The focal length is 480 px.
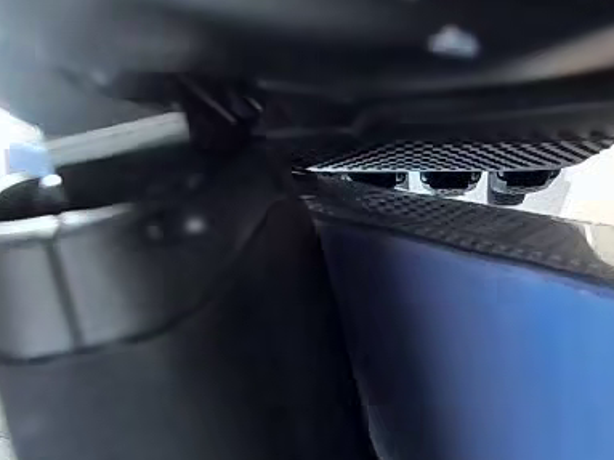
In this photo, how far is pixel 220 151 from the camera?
59 mm

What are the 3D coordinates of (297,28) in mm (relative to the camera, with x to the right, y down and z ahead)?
(-1, -21, 54)

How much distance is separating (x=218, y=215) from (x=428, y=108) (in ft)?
0.094

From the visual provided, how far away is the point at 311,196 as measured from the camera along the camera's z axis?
0.077 metres

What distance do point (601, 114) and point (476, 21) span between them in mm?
22

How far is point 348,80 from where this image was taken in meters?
0.059

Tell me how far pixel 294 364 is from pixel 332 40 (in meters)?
0.038

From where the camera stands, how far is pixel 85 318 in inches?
1.94

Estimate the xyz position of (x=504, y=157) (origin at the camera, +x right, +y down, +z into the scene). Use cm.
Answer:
(3.3, -1.2, 7.9)

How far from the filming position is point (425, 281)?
61mm

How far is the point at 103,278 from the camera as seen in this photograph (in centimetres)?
4.9

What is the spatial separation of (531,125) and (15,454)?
0.236 feet

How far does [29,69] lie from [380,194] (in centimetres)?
4.6

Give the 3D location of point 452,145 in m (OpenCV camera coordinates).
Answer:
(0.021, -0.012, 0.071)

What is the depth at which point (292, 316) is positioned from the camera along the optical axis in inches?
2.38

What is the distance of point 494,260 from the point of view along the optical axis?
0.053 m

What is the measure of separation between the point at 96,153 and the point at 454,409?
0.054 metres

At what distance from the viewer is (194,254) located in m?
0.052
